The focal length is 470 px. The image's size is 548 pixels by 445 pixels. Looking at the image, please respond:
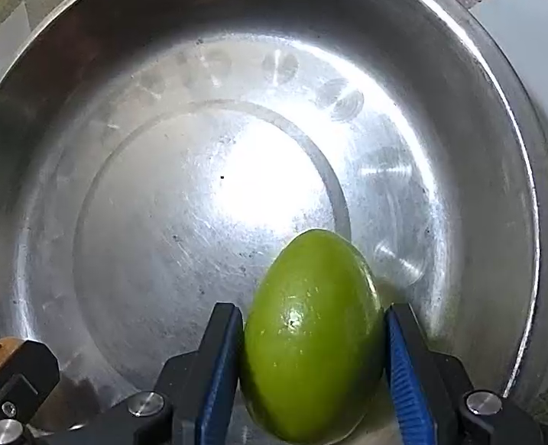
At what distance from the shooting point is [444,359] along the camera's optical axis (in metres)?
0.10

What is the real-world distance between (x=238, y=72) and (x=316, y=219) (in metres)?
0.07

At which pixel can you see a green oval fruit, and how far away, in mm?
(312,334), 105 mm

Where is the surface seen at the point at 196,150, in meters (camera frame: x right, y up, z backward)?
(-0.030, 0.027, -0.177)

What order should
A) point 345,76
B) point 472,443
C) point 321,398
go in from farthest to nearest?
point 345,76, point 321,398, point 472,443

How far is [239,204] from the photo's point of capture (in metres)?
0.17

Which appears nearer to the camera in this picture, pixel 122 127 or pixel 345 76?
pixel 345 76

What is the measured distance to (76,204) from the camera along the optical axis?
0.19 meters

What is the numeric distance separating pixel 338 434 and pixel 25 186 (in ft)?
0.56

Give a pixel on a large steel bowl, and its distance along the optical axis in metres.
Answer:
(20, 100), 0.185 metres

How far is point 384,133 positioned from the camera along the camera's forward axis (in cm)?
15.4

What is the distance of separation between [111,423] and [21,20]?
0.26m

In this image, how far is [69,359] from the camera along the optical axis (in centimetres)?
17.7

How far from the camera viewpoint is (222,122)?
17.6 centimetres

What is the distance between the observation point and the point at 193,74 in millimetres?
184

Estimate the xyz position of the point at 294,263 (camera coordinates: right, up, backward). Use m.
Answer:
(0.005, -0.010, -0.115)

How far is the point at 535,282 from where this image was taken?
0.10 meters

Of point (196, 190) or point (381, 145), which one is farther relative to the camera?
point (196, 190)

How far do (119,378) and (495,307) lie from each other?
0.14m
